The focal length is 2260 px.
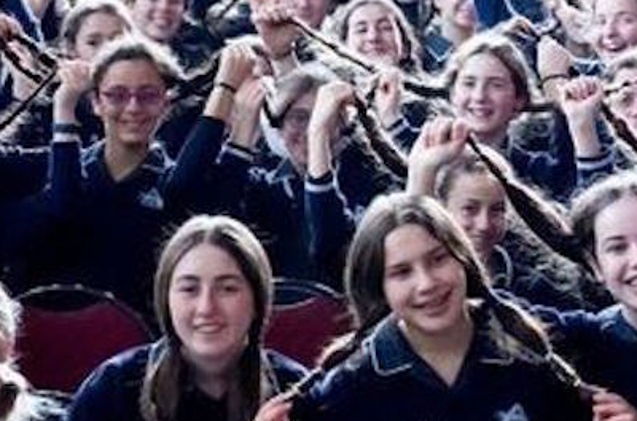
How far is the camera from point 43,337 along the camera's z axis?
379 centimetres

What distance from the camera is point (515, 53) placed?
15.4 ft

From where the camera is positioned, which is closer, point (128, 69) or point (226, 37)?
point (128, 69)

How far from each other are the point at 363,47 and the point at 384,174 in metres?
0.77

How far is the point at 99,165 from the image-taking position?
4.46 m

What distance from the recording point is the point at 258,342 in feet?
10.9

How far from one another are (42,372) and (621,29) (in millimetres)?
2138

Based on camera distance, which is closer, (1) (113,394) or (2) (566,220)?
(1) (113,394)

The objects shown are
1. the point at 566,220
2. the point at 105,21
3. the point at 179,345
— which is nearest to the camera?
the point at 179,345

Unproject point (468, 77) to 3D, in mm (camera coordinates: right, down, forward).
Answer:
(309, -273, 4642)

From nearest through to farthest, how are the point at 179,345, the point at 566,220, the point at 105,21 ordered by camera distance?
the point at 179,345 < the point at 566,220 < the point at 105,21

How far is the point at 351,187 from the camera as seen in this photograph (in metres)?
4.63

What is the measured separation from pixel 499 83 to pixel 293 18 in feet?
2.68

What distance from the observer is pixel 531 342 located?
10.8 feet

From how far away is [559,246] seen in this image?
3870 millimetres

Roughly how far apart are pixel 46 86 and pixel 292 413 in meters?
1.91

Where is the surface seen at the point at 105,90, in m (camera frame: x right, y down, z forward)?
(-0.42, -0.24, 4.49)

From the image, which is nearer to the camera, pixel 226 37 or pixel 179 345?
pixel 179 345

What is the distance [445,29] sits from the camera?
5.96m

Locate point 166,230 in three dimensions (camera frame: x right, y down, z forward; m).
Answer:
(-0.30, 0.04, 4.41)

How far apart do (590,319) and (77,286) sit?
1084 mm

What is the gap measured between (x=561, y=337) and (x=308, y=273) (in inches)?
40.7

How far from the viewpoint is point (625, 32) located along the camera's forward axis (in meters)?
5.43
